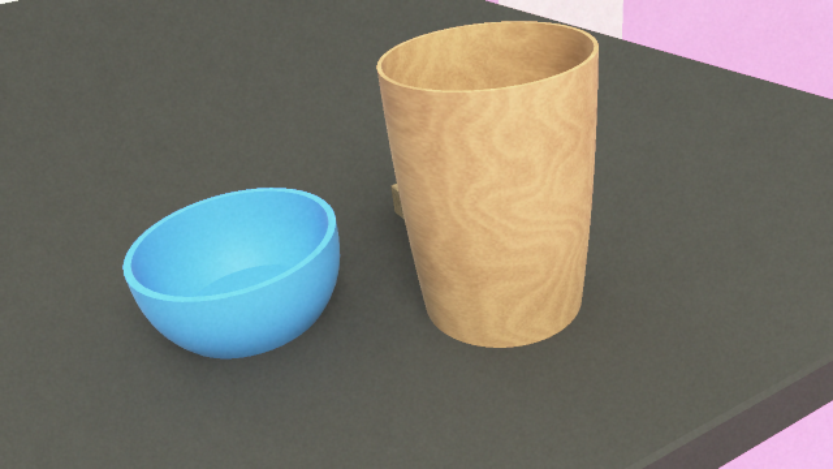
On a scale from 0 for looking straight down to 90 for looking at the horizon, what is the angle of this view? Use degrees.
59 deg.

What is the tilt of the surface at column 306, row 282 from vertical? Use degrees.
3 deg.

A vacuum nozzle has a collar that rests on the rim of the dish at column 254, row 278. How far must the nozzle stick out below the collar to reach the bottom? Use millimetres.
40 mm.

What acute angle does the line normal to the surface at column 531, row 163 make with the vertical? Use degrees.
89 deg.

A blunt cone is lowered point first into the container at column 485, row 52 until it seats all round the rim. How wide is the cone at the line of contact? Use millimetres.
83 mm.

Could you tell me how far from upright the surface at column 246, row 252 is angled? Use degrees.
27 deg.

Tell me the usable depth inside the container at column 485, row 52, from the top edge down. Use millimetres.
115 mm.

